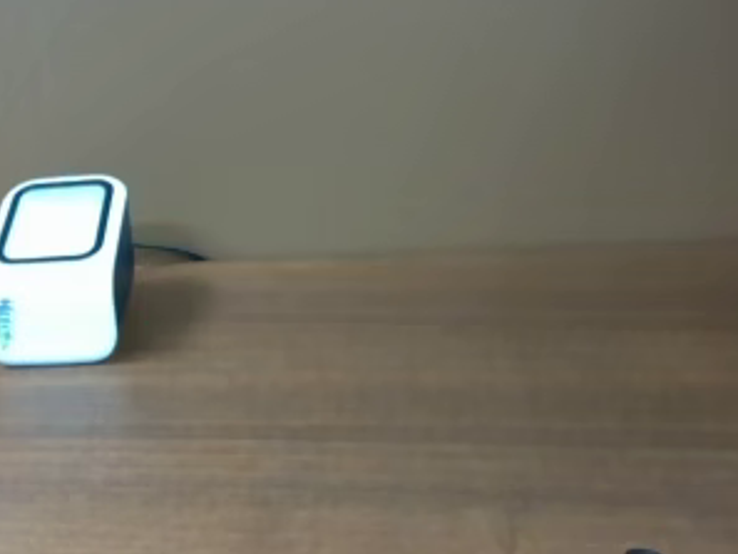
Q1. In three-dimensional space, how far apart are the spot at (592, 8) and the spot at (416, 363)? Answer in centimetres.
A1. About 27.0 centimetres.

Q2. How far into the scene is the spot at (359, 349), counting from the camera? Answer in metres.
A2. About 0.510 metres.

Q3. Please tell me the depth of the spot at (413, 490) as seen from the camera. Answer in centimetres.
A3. About 39.1 centimetres.

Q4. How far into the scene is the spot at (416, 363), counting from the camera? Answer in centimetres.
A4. About 49.4 centimetres.

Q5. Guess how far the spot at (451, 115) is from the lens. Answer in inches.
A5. About 23.5 inches.

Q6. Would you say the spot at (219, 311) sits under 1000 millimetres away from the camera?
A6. Yes.

